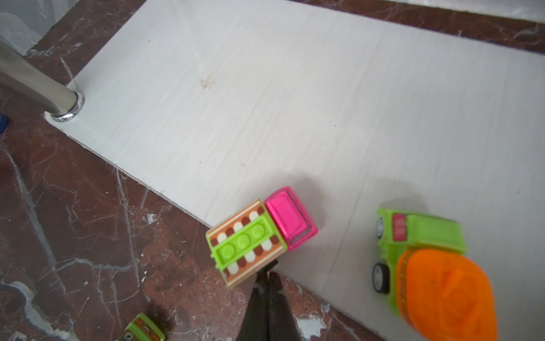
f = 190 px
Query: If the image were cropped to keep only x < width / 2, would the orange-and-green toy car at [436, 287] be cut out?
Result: yes
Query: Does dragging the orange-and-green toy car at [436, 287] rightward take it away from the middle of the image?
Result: yes
